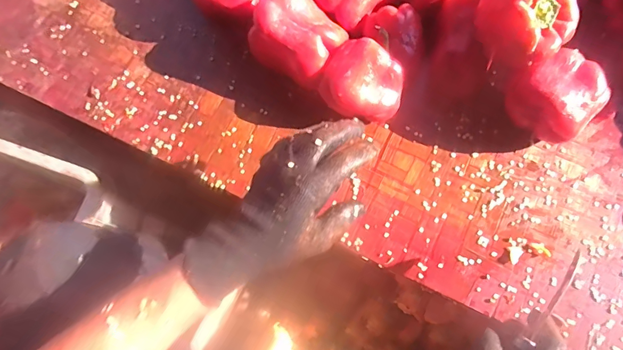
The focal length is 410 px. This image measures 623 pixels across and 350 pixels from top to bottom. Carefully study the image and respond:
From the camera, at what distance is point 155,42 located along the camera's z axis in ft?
1.785

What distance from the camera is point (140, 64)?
54.2cm

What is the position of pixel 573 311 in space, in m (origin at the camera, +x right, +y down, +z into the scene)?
(0.255, 0.134, 0.365)

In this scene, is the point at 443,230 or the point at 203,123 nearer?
the point at 443,230

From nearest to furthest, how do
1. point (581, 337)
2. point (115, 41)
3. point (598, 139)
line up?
1. point (581, 337)
2. point (598, 139)
3. point (115, 41)

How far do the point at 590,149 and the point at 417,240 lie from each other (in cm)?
21.5

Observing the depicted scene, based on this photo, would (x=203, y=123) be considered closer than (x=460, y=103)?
No

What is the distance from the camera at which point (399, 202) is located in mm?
431

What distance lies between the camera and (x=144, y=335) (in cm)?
29.8

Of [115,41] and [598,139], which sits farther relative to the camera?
[115,41]

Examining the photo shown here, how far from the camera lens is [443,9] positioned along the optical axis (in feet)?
1.451

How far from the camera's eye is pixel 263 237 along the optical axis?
31.0cm

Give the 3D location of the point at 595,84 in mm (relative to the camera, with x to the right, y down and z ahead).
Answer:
(271, -86, 365)

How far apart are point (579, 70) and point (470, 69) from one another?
4.24 inches

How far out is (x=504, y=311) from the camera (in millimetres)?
376

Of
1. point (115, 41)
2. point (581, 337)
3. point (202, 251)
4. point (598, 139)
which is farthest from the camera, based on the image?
point (115, 41)

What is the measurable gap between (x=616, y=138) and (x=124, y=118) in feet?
1.843

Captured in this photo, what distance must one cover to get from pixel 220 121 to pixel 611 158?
43.8 cm

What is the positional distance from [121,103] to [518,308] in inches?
19.72

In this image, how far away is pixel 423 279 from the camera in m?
0.401

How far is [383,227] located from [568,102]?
0.709ft

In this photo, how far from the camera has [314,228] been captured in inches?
12.48

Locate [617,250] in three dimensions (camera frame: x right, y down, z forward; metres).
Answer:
(0.310, 0.076, 0.376)
